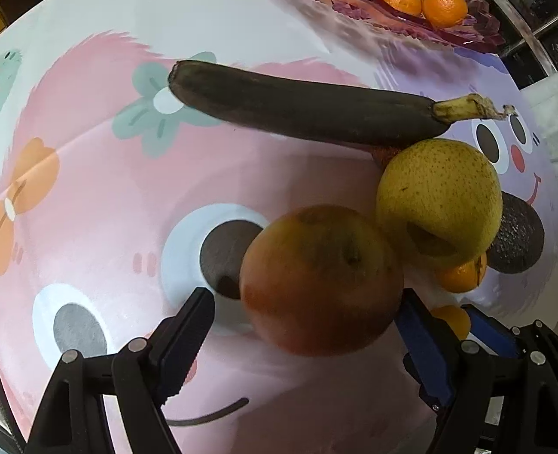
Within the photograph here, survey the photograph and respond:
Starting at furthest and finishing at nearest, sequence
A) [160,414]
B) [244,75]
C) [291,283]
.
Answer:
[244,75] > [291,283] > [160,414]

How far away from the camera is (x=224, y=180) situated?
0.140m

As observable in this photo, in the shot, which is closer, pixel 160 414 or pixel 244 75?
pixel 160 414

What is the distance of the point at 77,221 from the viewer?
0.121 meters

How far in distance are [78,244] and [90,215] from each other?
0.018 m

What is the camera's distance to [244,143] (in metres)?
0.144

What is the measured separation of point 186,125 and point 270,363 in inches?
5.61

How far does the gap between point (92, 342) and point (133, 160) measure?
0.357 ft

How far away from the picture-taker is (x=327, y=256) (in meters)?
0.089

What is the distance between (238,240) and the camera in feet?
0.453

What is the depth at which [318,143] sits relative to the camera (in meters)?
0.152

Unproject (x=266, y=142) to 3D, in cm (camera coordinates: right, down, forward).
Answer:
(-0.8, -4.8, 14.7)

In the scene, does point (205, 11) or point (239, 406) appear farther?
point (205, 11)

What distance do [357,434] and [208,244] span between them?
0.162 metres

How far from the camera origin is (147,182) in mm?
132

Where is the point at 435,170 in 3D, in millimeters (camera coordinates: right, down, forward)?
(64, -23, 93)

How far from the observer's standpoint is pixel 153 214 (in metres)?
0.131

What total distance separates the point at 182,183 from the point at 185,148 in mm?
21

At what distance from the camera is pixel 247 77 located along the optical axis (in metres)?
0.111

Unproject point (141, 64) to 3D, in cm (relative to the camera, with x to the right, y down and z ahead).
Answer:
(-9.6, -10.8, 13.7)

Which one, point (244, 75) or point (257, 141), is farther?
point (257, 141)

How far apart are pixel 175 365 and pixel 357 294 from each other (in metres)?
0.068

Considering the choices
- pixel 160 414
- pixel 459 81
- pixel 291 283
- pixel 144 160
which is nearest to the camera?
pixel 160 414
